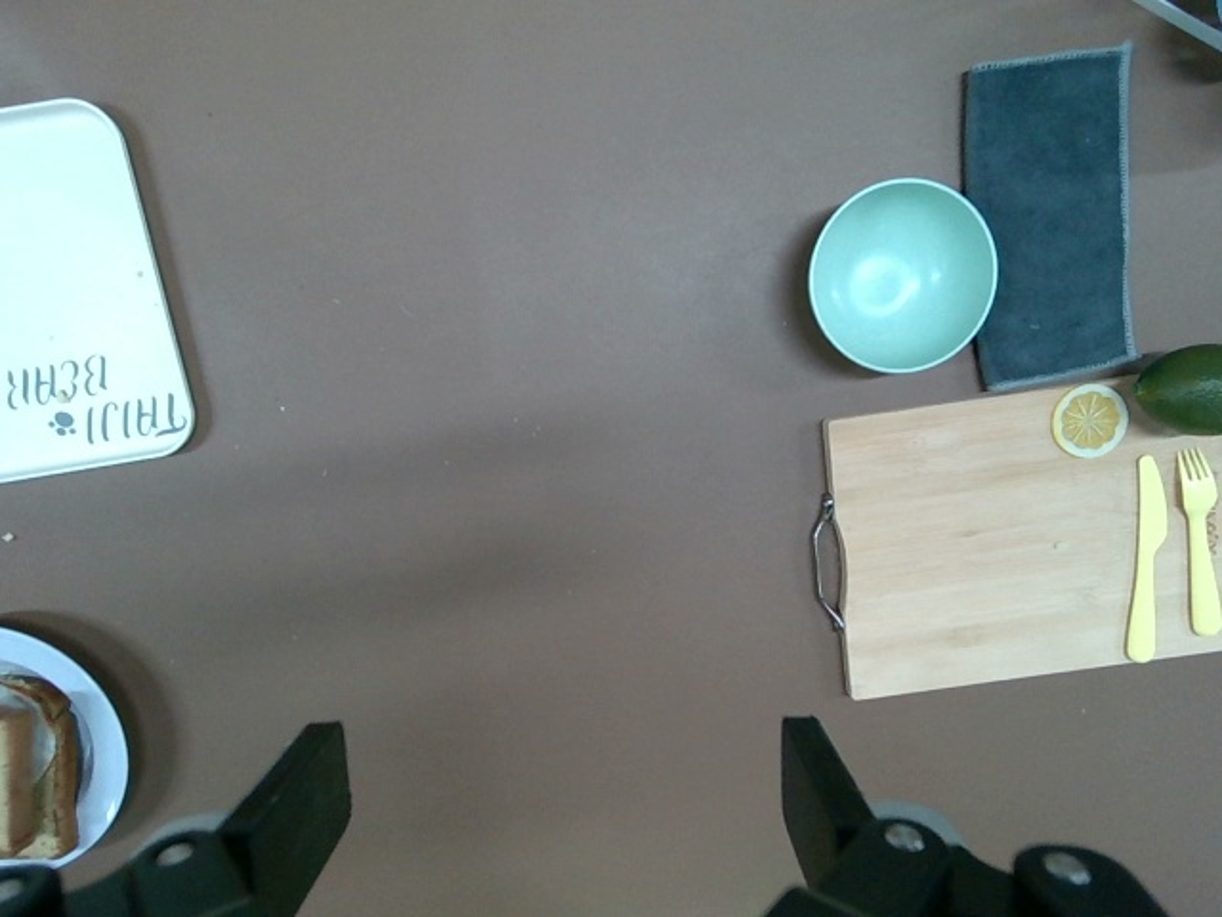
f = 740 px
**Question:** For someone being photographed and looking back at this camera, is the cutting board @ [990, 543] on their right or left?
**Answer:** Left

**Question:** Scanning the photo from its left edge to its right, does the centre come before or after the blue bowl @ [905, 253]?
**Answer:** Before

